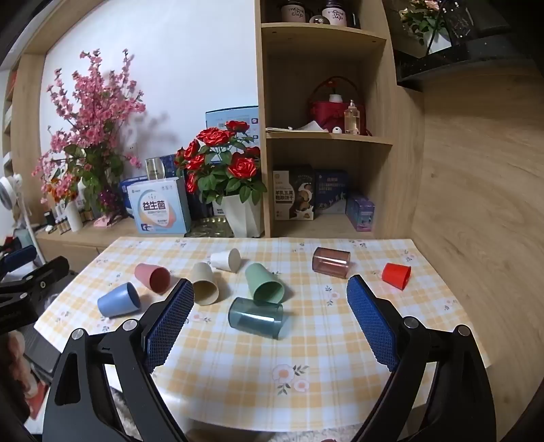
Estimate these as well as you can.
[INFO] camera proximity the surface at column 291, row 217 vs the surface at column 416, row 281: surface at column 416, row 281
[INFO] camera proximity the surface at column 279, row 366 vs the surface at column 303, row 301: surface at column 279, row 366
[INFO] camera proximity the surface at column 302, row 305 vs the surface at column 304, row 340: surface at column 304, row 340
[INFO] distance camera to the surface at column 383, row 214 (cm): 68.0
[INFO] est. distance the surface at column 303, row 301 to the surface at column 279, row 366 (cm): 17.9
